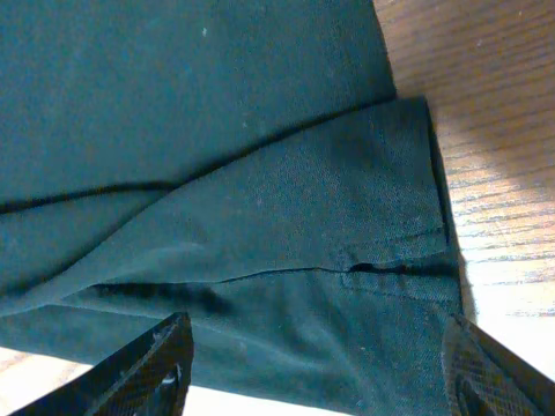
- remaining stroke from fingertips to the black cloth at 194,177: 4.6 inches
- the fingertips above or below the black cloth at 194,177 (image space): below
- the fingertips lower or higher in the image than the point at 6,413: higher
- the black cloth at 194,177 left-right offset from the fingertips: 2.6 inches left
